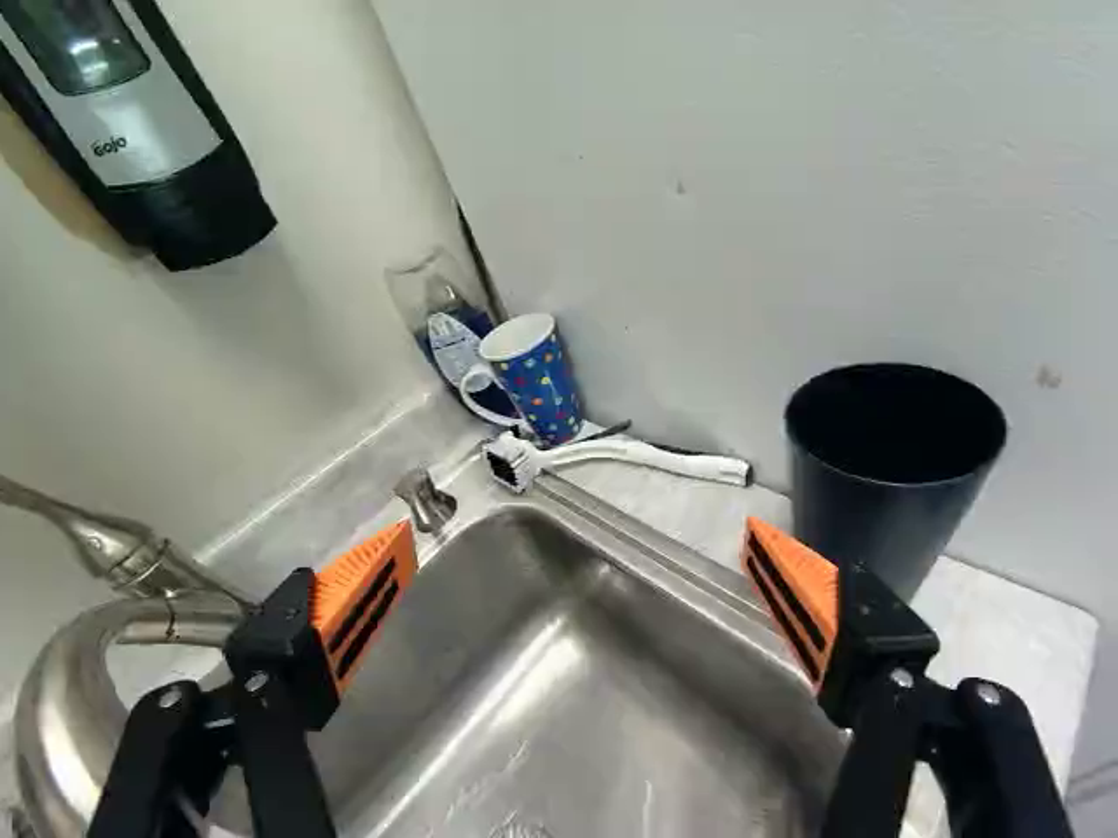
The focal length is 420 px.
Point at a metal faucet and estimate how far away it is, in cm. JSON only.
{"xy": [432, 507], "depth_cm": 47.5}
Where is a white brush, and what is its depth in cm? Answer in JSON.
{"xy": [514, 461], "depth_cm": 45.6}
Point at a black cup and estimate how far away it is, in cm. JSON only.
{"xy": [898, 444], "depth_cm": 24.0}
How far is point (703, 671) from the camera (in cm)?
39.8
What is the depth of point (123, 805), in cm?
7.7
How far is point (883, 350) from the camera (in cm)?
24.6
